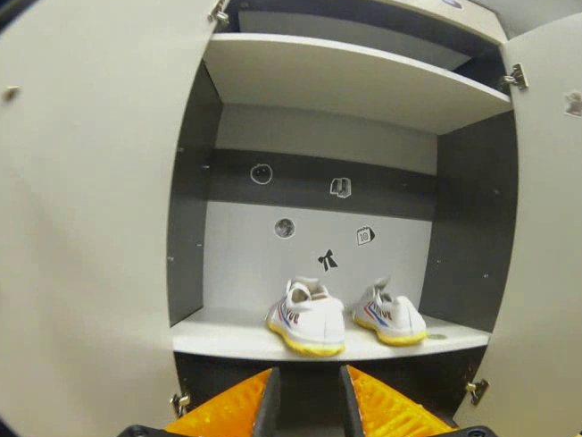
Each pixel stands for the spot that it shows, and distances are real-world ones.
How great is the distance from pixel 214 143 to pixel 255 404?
52.2cm

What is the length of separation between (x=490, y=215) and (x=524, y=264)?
0.119m

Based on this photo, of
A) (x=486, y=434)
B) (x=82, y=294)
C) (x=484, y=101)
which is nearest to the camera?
(x=486, y=434)

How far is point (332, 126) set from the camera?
55.5cm

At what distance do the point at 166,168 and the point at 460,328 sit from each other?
0.492 m

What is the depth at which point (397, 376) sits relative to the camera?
18.97 inches

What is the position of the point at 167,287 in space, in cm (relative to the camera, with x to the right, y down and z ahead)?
(-14.1, 8.4, 29.2)

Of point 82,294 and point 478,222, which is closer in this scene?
point 82,294

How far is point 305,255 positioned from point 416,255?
9.66 inches

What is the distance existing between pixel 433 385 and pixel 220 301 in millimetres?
474

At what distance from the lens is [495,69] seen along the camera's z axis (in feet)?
1.075

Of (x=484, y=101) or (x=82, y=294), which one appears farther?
(x=484, y=101)

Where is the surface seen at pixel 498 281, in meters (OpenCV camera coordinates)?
(0.300, 0.098, 0.324)

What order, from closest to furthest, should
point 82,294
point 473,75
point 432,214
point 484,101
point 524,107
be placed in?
point 82,294
point 524,107
point 484,101
point 473,75
point 432,214

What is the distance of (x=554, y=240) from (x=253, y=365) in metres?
0.580

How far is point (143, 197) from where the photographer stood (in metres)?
0.226

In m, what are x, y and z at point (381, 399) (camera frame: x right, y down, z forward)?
(0.036, 0.085, 0.092)

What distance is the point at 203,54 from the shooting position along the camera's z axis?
1.096ft

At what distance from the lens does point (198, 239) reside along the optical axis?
498 mm

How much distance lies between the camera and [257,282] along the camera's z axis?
0.566m

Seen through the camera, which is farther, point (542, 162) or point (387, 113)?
point (387, 113)

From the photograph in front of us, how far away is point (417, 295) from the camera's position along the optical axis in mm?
582

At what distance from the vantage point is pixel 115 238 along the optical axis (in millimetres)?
182
